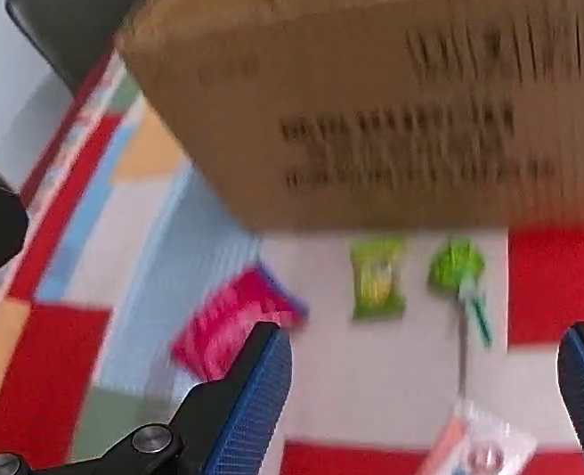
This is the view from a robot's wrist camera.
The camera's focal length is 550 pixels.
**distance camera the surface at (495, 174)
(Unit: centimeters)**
about 22.7 centimeters

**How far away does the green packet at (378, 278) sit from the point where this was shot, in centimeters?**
about 26.9 centimeters

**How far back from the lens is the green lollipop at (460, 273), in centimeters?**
about 24.3 centimeters

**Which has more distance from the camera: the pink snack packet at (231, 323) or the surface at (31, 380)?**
the surface at (31, 380)

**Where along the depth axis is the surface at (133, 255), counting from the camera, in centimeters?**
about 38.2 centimeters

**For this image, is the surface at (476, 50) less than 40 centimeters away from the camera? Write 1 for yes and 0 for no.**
1

